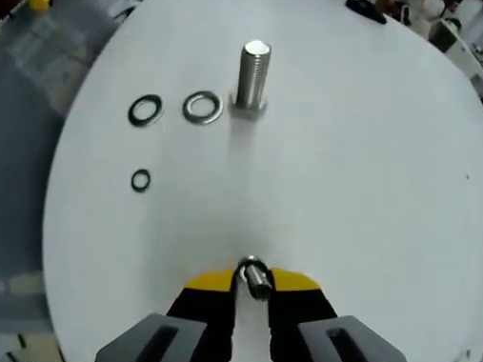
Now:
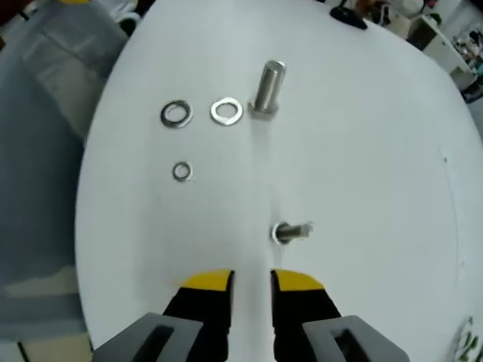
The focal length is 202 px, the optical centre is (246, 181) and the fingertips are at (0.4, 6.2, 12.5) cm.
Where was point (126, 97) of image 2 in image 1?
[101, 92]
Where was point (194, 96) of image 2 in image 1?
[169, 91]
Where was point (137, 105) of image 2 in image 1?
[110, 100]
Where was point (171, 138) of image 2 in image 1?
[136, 137]
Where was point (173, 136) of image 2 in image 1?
[140, 135]
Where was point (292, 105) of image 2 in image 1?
[285, 101]
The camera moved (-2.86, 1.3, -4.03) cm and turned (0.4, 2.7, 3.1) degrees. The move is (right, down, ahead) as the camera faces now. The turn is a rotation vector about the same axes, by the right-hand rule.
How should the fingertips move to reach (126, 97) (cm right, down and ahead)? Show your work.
Same point in image 1: (101, 92)
Lens distortion: too large to triangulate
Estimated depth ≈ 20.1 cm
Right of the camera ≈ -14.8 cm
Down from the camera ≈ -10.3 cm
From the fingertips = (right, down, depth) - fingertips = (-14.8, -10.3, 20.1) - (0.4, 6.2, 12.5) = (-15.2, -16.5, 7.6) cm
If I closed now, would that point be between the fingertips? no
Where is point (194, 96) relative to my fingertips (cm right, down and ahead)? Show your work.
Same point in image 1: (169, 91)
Lens distortion: too large to triangulate
Estimated depth ≈ 21.0 cm
Right of the camera ≈ -5.9 cm
Down from the camera ≈ -9.7 cm
From the fingertips = (right, down, depth) - fingertips = (-5.9, -9.7, 21.0) - (0.4, 6.2, 12.5) = (-6.3, -15.9, 8.5) cm
If I closed now, would that point be between the fingertips? no
